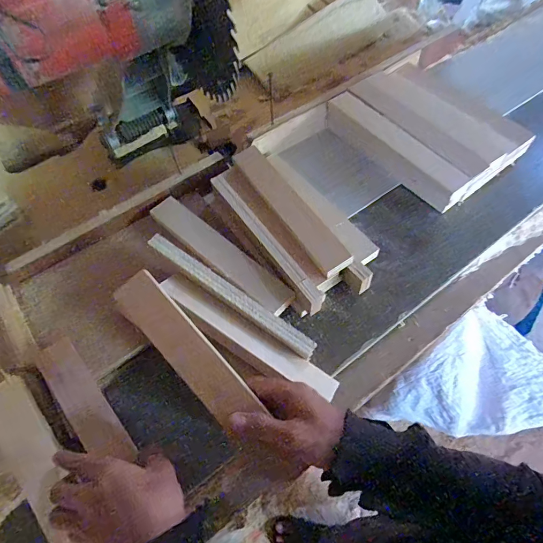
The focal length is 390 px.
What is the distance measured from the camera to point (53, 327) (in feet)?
1.608

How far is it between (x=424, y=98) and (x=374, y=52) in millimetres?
253

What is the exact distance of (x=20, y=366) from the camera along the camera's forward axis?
42.8cm

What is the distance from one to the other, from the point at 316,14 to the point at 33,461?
0.929 meters

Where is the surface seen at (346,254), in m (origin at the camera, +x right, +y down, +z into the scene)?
(0.093, -0.022, 0.482)

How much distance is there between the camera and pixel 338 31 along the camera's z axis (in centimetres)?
81.8

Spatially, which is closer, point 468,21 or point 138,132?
point 138,132

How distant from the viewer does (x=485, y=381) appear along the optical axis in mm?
777

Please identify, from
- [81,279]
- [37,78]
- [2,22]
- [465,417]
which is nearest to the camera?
[2,22]

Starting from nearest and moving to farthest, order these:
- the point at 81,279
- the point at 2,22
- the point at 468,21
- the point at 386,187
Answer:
the point at 2,22 < the point at 81,279 < the point at 386,187 < the point at 468,21

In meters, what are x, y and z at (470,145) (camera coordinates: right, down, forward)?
(0.293, -0.185, 0.573)

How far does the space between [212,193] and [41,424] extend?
1.193ft

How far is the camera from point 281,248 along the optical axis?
1.616 feet

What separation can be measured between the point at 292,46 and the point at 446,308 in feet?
2.067

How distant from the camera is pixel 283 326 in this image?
1.486 feet

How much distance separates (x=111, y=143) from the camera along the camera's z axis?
2.059ft

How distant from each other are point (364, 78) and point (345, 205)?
0.220 meters

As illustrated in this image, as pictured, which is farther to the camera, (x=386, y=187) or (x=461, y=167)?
(x=386, y=187)

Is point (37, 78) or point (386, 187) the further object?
point (386, 187)

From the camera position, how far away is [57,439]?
411 mm

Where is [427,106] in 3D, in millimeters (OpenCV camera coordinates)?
(250, -265, 626)

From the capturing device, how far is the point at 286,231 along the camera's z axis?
0.508 meters

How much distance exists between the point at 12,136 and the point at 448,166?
29.87 inches
